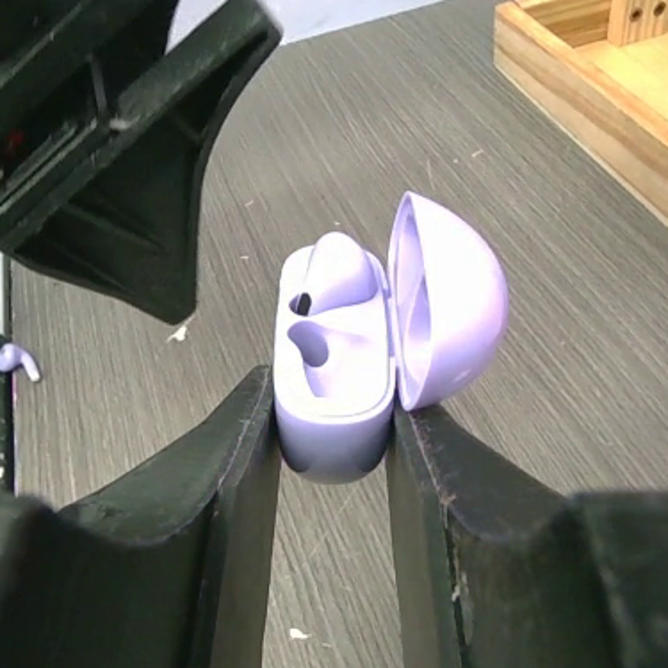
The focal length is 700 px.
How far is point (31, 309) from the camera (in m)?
0.443
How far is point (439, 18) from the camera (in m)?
0.653
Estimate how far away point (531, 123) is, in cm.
51.7
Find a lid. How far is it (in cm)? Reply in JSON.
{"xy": [446, 273], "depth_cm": 11.1}
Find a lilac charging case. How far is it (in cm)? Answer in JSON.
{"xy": [414, 344], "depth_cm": 11.7}
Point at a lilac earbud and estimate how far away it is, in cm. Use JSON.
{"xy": [339, 273], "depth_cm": 13.0}
